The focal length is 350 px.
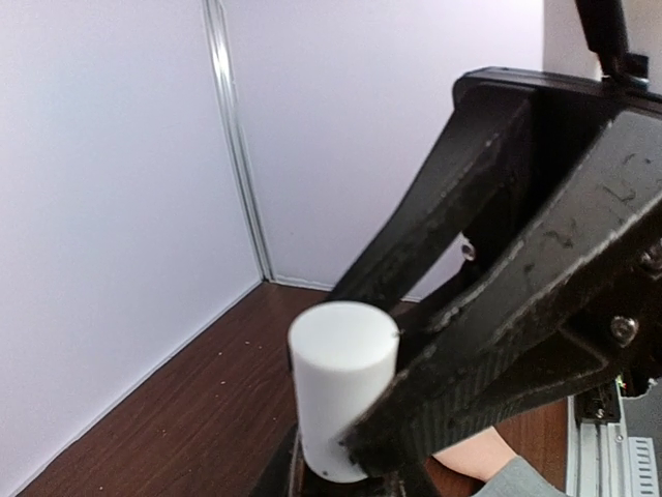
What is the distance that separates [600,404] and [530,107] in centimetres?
50.0

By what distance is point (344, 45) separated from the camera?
0.587 metres

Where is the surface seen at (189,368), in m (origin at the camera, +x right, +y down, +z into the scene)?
(-0.287, 0.207, 0.601)

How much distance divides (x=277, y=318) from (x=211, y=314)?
0.181 meters

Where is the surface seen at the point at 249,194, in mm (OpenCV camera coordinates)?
(-226, -162, 841)

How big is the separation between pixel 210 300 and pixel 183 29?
2.080ft

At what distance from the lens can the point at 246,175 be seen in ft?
2.706

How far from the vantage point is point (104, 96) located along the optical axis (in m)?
0.490

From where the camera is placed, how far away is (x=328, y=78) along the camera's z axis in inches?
24.92

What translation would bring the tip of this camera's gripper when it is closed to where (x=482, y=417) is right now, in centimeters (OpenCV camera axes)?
(2.4, -2.5, -3.9)

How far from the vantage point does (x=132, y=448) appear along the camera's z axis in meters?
0.425

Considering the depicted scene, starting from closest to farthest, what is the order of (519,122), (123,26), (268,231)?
1. (519,122)
2. (123,26)
3. (268,231)

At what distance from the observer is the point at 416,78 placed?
56.2cm

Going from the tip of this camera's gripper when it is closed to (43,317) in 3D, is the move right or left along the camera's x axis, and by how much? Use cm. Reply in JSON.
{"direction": "left", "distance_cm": 49.1}

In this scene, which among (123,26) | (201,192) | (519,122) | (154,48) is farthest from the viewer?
(201,192)

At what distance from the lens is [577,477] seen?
0.290m

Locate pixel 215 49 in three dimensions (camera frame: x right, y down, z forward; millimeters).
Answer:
(-295, -496, 686)

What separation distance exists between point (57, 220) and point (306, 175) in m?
0.518

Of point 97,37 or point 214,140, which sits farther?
point 214,140

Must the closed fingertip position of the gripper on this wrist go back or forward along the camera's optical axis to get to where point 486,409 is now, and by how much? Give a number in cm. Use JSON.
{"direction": "back", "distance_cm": 3.9}

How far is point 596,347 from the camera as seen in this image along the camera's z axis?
0.062 m

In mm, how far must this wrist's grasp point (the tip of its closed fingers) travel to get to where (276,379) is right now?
495

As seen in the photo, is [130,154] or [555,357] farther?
[130,154]

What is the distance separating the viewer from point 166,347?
66.3 centimetres

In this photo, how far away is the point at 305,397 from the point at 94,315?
2.116ft

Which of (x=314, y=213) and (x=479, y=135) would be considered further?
(x=314, y=213)

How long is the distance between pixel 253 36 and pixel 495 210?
791 mm
